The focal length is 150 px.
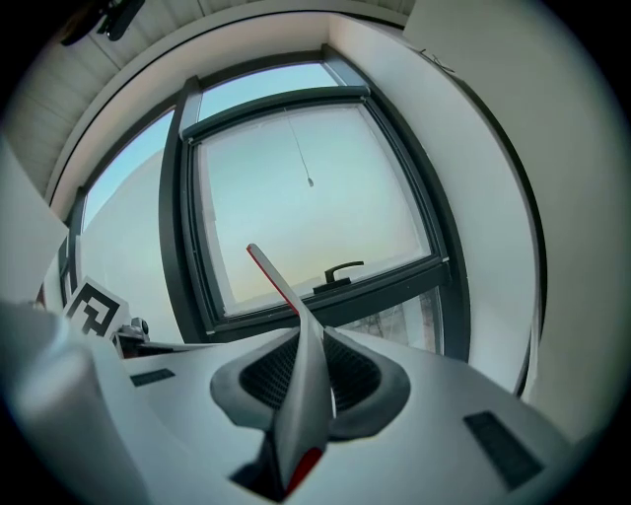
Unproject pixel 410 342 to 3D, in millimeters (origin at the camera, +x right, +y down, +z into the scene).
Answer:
(407, 363, 510)

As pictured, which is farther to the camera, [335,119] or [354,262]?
[335,119]

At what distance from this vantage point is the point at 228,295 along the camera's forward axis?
47.1 cm

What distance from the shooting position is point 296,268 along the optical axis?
48.7cm

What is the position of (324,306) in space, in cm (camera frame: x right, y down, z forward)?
(3.2, 14.3, 41.5)

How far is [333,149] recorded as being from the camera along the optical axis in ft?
1.696

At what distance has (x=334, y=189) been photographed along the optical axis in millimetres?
508

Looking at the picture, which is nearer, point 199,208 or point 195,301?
point 195,301

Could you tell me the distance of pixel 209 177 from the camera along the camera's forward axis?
0.495 m

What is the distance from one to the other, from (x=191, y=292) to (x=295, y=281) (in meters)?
0.336

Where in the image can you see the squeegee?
(298, 376)

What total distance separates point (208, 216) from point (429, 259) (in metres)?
0.810

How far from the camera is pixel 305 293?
0.477 meters

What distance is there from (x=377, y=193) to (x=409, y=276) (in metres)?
0.320

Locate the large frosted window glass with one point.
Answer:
[307,208]

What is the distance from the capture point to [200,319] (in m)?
0.381

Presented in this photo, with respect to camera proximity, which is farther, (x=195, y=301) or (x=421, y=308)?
(x=421, y=308)

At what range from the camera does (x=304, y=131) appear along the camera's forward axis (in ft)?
1.701

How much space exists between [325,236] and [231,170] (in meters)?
0.460

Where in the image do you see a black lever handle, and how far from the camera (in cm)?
(329, 275), 45.7 cm
